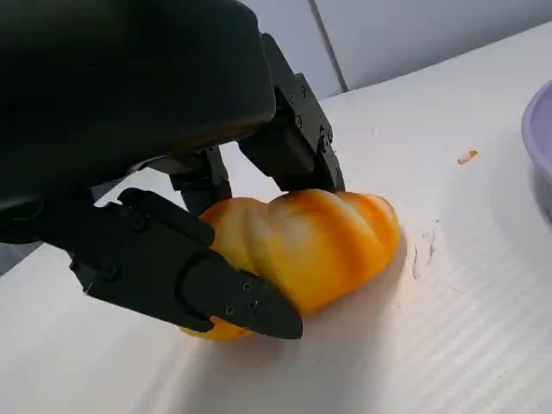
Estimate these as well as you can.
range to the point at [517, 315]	4.2 in.
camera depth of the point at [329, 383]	4.6 in.
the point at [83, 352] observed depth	8.0 in.
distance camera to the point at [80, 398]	6.6 in.
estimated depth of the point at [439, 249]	5.6 in.
